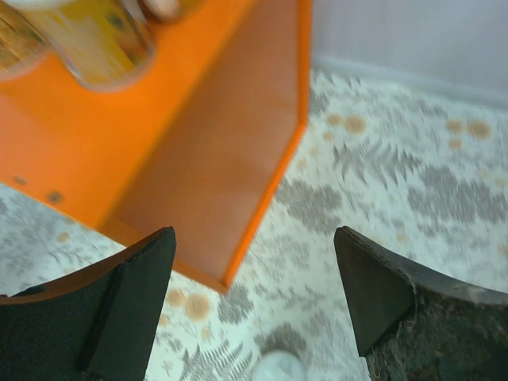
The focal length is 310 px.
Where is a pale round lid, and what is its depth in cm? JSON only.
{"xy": [278, 365], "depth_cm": 38.0}
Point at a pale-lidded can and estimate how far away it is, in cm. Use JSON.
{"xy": [99, 37], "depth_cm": 18.4}
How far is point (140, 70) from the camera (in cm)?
21.8
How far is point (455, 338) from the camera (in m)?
0.060
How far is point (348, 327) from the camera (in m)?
0.449
